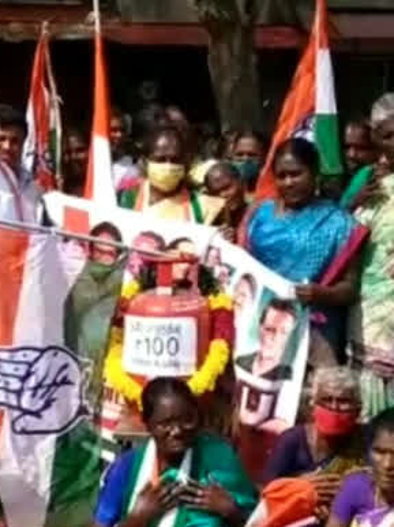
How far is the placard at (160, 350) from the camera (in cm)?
449.6
